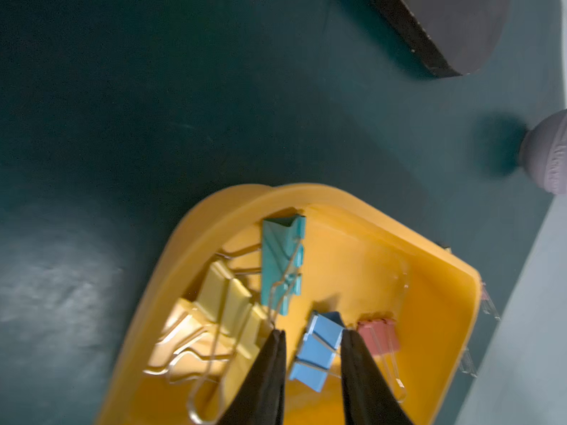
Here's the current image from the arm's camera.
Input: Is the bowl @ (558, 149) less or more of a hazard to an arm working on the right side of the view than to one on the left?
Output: more
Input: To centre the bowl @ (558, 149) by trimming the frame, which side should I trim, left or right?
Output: left
